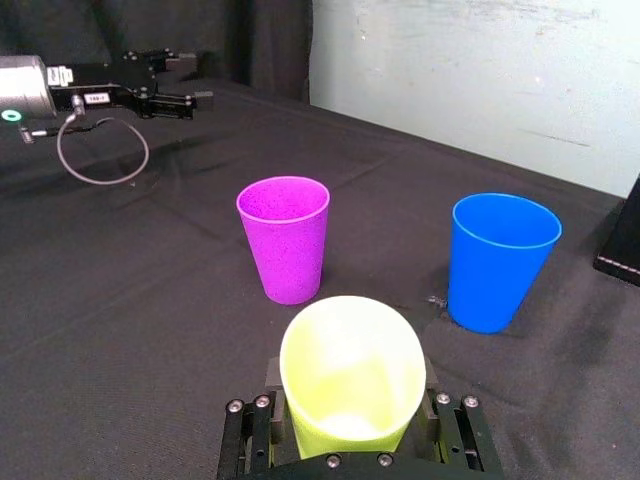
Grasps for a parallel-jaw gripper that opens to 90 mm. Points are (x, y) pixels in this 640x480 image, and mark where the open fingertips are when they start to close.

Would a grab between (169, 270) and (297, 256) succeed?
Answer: No

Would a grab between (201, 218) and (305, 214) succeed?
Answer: No

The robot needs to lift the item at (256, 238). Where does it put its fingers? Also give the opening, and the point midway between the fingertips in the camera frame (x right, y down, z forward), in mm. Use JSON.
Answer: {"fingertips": [[227, 238], [343, 227]], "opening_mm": 84, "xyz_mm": [-27, -10, 287]}

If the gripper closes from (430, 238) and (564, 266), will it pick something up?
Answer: Yes

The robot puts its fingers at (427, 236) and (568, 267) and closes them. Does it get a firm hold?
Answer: Yes

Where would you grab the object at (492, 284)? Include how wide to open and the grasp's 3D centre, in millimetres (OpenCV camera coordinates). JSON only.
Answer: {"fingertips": [[431, 238], [564, 272]], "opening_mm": 84, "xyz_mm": [113, 5, 260]}

